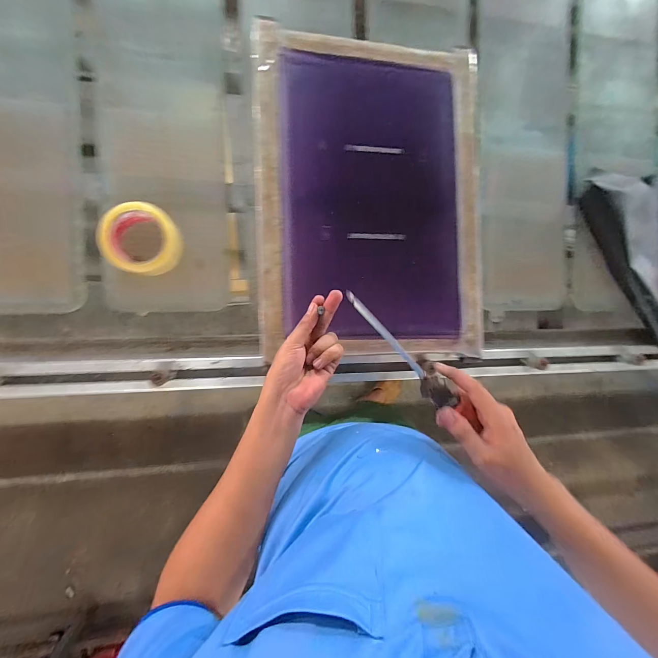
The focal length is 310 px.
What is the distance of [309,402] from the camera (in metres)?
0.374

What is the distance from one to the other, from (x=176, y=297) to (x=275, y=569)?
44.1cm

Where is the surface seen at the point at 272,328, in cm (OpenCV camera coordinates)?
(-9.2, 0.0, 51.6)

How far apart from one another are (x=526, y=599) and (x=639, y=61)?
3.181 feet

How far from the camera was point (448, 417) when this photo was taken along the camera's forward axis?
1.143 ft

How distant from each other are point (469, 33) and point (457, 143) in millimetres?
230

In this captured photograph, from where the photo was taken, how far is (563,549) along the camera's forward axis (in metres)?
0.316

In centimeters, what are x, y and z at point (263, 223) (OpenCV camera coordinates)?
(-10.7, -17.3, 51.4)

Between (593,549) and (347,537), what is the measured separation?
0.257m

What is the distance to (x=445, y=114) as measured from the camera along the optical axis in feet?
1.838

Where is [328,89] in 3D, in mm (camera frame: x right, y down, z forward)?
(0, -402, 527)

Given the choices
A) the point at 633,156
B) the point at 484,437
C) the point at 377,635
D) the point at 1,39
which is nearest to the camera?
the point at 377,635

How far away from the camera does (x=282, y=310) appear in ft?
1.711

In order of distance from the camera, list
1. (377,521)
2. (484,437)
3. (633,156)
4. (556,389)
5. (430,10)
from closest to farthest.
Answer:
(377,521) → (484,437) → (430,10) → (633,156) → (556,389)

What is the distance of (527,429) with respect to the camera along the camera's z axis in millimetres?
1630

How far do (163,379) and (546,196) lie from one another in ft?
2.581

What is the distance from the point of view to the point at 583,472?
1.662m

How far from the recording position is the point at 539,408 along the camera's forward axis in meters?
1.560

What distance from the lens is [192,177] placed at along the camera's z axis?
53.4cm

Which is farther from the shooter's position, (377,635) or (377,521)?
(377,521)

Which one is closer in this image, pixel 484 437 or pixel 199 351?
pixel 484 437

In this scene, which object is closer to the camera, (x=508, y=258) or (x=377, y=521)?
(x=377, y=521)

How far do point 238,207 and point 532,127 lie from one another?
1.942 feet
